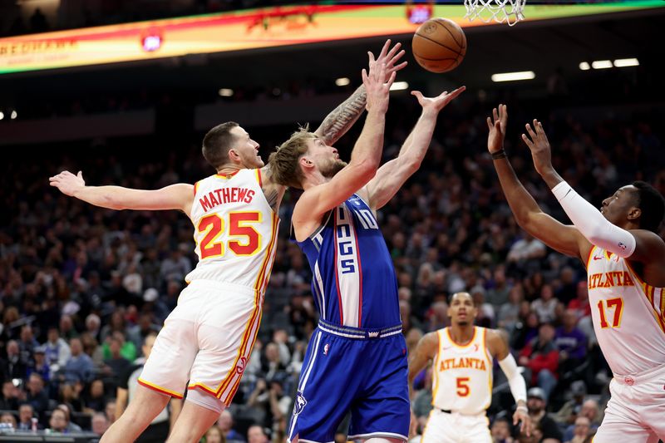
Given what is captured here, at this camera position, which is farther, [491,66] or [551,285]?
[491,66]

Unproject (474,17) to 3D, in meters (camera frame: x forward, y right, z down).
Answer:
(7.18, 1.18, -1.70)

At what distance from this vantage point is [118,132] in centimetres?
2402

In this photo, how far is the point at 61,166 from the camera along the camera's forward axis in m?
23.5

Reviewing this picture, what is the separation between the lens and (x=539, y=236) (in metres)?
5.72

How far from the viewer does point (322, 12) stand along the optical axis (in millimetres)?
16281

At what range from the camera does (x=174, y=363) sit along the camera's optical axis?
5.32 metres

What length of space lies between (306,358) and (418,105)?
16531 millimetres

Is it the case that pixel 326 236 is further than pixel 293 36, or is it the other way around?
pixel 293 36

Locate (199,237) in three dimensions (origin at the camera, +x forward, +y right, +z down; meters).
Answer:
(5.62, -0.87, 0.10)

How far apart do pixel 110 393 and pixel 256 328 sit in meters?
8.40

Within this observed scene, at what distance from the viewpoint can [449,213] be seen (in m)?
17.2

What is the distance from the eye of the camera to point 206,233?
5594mm

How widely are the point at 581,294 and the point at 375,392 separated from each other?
903 centimetres

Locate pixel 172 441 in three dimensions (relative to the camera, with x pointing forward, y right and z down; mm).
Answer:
(5004, -925, 1274)

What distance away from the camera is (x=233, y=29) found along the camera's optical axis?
674 inches

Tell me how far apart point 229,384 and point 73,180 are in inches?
71.2

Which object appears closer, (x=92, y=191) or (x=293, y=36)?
(x=92, y=191)

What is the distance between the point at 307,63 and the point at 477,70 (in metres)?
4.23

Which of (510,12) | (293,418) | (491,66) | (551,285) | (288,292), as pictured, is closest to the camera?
(293,418)

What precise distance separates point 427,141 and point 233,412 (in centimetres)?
800

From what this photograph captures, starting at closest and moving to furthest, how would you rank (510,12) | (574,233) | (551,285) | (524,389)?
1. (574,233)
2. (510,12)
3. (524,389)
4. (551,285)

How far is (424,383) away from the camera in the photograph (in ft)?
39.2
